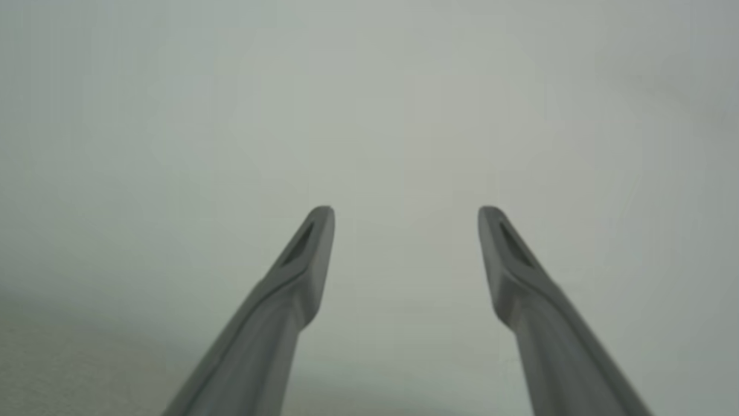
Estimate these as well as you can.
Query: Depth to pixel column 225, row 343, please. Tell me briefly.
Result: That's 7.0cm.
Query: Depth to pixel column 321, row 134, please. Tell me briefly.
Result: That's 49.7cm.
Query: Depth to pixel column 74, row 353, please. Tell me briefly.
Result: That's 41.2cm.
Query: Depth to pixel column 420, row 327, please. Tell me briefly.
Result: That's 54.8cm.
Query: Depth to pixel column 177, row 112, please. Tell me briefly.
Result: That's 51.3cm.
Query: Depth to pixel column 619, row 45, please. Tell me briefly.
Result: That's 41.9cm.
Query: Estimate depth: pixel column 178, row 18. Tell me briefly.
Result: It's roughly 48.3cm from the lens.
